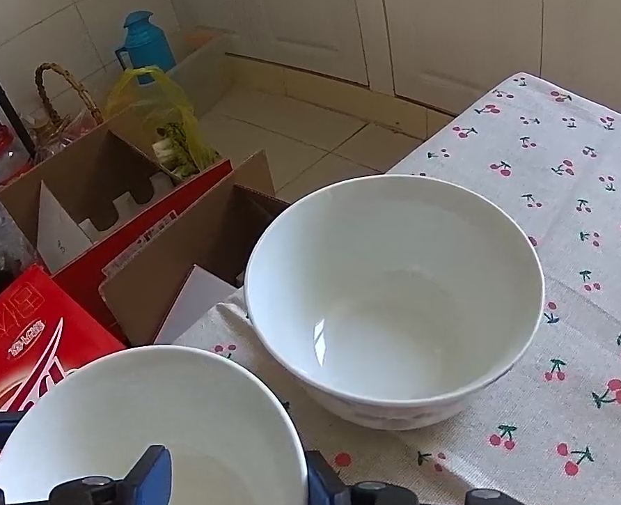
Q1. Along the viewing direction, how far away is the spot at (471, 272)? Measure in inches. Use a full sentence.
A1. The depth of the spot at (471, 272) is 8.1 in.

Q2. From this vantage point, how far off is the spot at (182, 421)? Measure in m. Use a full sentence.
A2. The spot at (182, 421) has a depth from the camera of 0.156 m.

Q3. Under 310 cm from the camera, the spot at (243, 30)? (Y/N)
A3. Y

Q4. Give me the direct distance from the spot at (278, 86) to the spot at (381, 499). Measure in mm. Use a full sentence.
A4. The 3D distance between the spot at (278, 86) and the spot at (381, 499) comes to 1546 mm.

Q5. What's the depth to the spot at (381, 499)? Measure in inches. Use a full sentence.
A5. The estimated depth of the spot at (381, 499) from the camera is 3.5 in.

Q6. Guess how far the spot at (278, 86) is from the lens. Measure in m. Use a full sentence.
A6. The depth of the spot at (278, 86) is 1.529 m.

